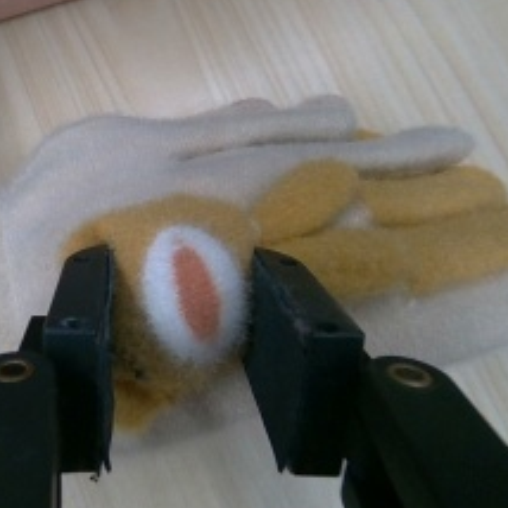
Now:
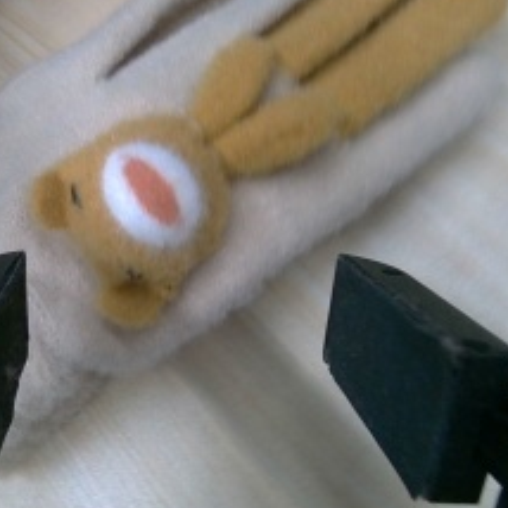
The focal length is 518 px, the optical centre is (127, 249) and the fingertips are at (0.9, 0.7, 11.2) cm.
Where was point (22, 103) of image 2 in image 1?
[89, 145]
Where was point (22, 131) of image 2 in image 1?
[79, 174]
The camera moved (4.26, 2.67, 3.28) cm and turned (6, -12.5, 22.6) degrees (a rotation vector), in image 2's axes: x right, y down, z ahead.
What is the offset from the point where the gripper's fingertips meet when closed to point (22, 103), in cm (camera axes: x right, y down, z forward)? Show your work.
In image 1: (89, 145)
Lens distortion: small
Without the rotation = (89, 145) rotated by (-6, 12.5, -22.6) degrees = (173, 200)
Disparity in x = 173 - 22 = 151 px
Pixels from centre = 173 - 127 = 46 px
Depth = (focal length · move right - pixels from centre · move ahead) / disparity = (518 · 4.26 - 46 · 3.28) / 151 = (2206.68 - 150.88) / 151 = 2055.8 / 151 = 13.6 cm
Right of the camera = (x - centre x) · depth / focal length = (22 - 127) · 13.6 / 518 = -2.8 cm
Down from the camera = (y - centre y) · depth / focal length = (103 - 249) · 13.6 / 518 = -3.8 cm
From the fingertips = (right, down, depth) - fingertips = (-2.8, -3.8, 13.6) - (0.9, 0.7, 11.2) = (-3.7, -4.5, 2.4) cm
Is that point where the fingertips would close? no
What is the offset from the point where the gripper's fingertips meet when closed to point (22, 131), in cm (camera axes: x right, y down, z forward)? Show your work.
In image 1: (79, 174)
Lens distortion: small
Without the rotation = (79, 174) rotated by (-6, 12.5, -22.6) degrees = (175, 230)
Disparity in x = 175 - 22 = 153 px
Pixels from centre = 175 - 127 = 48 px
Depth = (focal length · move right - pixels from centre · move ahead) / disparity = (518 · 4.26 - 48 · 3.28) / 153 = (2206.68 - 157.44) / 153 = 2049.24 / 153 = 13.4 cm
Right of the camera = (x - centre x) · depth / focal length = (22 - 127) · 13.4 / 518 = -2.7 cm
Down from the camera = (y - centre y) · depth / focal length = (131 - 249) · 13.4 / 518 = -3.1 cm
From the fingertips = (right, down, depth) - fingertips = (-2.7, -3.1, 13.4) - (0.9, 0.7, 11.2) = (-3.6, -3.8, 2.2) cm
Is that point where the fingertips would close? no
